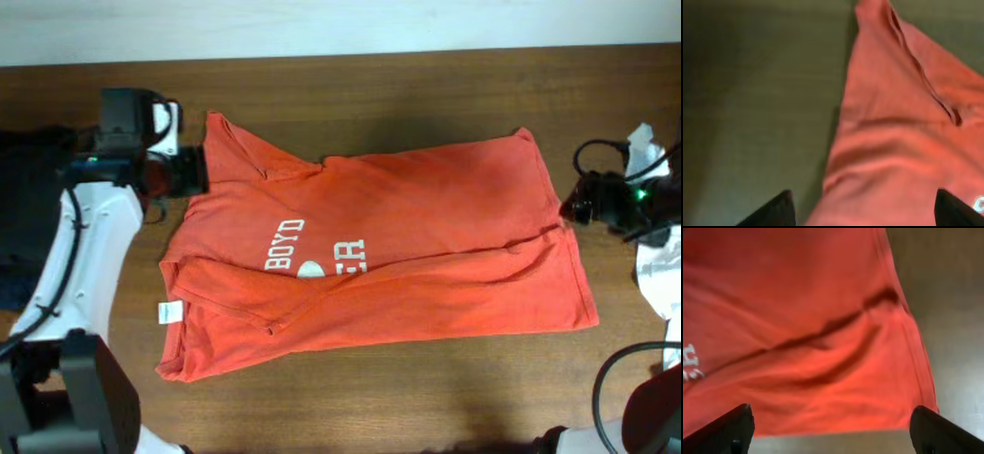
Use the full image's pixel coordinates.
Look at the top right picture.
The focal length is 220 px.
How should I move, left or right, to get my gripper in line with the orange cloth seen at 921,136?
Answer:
right
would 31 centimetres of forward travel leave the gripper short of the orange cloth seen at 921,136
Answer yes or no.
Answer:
no
